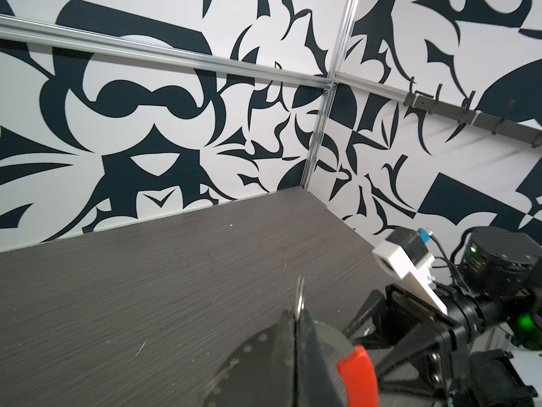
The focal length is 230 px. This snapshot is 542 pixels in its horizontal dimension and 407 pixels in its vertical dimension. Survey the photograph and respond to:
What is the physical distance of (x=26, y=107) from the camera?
1.575 feet

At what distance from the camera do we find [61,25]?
430 mm

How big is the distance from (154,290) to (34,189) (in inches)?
13.21

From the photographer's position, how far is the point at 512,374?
318 millimetres

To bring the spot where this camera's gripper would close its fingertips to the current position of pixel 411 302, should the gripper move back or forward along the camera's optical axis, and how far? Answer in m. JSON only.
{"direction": "forward", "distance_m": 0.155}

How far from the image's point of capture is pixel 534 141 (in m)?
0.42

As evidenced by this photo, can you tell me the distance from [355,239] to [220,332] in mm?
519

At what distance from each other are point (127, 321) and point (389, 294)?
18.47 inches

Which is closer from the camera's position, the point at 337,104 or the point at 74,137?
the point at 74,137

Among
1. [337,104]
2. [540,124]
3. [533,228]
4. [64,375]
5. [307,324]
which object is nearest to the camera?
[307,324]

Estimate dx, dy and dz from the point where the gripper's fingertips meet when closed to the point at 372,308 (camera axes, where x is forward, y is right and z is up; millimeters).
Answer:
(175, 116, -72)

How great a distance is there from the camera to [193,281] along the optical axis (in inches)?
21.80

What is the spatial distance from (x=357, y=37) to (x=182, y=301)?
910 mm

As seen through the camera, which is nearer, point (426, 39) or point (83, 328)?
point (83, 328)

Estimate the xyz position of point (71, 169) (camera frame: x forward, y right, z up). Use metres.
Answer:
(0.568, -0.450, 0.074)

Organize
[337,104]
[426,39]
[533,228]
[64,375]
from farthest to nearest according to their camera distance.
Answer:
1. [337,104]
2. [426,39]
3. [533,228]
4. [64,375]

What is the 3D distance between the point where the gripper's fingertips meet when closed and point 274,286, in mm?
501

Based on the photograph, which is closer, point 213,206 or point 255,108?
point 255,108

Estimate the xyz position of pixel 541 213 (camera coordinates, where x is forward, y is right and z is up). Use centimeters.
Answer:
(46.0, 62.5, -2.2)

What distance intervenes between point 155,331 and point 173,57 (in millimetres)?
539

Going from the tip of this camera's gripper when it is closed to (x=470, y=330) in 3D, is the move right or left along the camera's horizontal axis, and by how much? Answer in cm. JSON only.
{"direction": "right", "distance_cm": 20.9}

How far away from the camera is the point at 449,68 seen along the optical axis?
1.804ft

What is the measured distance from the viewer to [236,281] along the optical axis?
57.2 cm

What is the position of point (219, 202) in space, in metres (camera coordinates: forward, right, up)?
(0.851, -0.182, 0.005)

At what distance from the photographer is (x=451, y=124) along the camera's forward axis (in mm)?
569

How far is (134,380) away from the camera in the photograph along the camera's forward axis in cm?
39.7

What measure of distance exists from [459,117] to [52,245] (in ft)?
3.37
